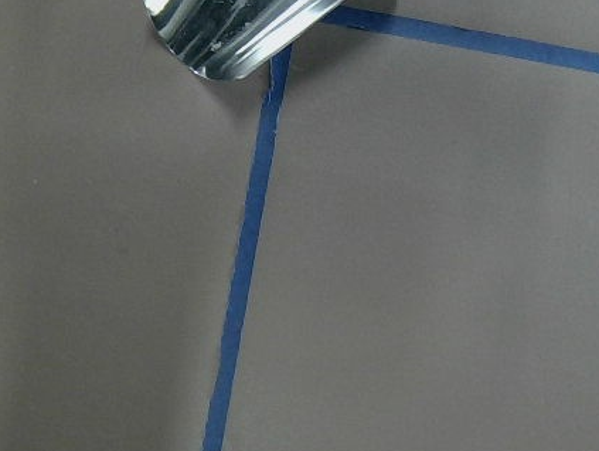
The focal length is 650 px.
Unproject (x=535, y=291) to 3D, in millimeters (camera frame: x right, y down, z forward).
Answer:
(124, 35, 340)

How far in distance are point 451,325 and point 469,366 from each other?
2.4cm

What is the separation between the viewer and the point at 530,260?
34.0cm

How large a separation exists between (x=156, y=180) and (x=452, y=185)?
0.503 ft

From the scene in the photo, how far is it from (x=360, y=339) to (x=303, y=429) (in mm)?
56

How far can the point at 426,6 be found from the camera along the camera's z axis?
338 mm

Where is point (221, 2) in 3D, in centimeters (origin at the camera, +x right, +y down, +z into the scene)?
(-3.8, -10.8, 32.1)

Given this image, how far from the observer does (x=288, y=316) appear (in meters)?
0.34

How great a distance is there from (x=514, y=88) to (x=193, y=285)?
19.5 cm

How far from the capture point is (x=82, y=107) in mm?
340

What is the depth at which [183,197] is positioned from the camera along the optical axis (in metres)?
0.34

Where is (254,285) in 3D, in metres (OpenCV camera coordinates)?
(-0.024, 0.031, 0.341)

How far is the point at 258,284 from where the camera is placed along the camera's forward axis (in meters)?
0.34

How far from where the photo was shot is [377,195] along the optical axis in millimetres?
340

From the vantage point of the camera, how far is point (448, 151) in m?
0.34

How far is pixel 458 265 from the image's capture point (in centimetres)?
34.0

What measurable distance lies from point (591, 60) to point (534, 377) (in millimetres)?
168

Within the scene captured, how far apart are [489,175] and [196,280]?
162 millimetres
